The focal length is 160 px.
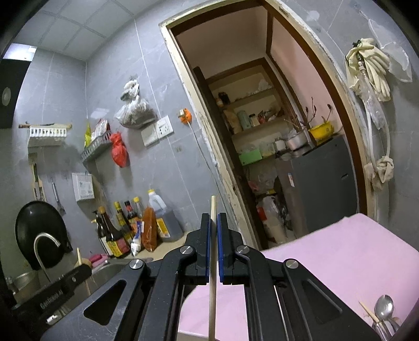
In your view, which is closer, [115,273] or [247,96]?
[115,273]

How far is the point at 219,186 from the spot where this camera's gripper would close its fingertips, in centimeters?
56.0

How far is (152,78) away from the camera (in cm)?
69.0

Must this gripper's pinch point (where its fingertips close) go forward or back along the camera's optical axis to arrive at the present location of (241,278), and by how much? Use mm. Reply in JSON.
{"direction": "back", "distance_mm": 66}

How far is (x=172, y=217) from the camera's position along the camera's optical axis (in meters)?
0.690

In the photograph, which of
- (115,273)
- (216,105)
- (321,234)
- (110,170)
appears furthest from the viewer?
(216,105)

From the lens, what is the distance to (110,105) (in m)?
0.779

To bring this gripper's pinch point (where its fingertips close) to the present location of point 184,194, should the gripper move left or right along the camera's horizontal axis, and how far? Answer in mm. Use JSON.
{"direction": "left", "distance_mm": 118}

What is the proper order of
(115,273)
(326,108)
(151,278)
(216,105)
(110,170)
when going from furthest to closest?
(216,105), (326,108), (110,170), (115,273), (151,278)

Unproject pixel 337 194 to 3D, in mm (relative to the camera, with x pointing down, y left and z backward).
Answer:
(117, -890, -861)

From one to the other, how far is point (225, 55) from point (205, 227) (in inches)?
89.37

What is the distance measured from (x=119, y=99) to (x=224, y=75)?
145.8cm

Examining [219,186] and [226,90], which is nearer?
[219,186]

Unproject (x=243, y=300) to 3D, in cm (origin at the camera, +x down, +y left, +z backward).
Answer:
(22.3, -6.0, -22.3)

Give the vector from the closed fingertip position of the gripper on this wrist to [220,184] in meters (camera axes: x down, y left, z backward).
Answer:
(-0.006, -0.040, -0.557)

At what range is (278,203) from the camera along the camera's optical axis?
61.54 inches

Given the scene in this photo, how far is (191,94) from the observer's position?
0.668m

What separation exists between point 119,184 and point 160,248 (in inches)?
18.03

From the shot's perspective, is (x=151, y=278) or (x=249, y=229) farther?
(x=249, y=229)

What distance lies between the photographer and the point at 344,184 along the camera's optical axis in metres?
0.846

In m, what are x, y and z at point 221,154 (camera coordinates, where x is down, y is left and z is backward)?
(-0.096, -0.046, -0.685)

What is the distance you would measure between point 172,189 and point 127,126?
1.256ft

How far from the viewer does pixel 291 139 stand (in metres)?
1.197

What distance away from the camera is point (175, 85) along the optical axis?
0.671m

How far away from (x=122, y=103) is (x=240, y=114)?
144.6 cm

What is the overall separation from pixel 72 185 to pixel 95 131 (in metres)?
0.330

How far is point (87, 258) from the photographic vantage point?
0.591m
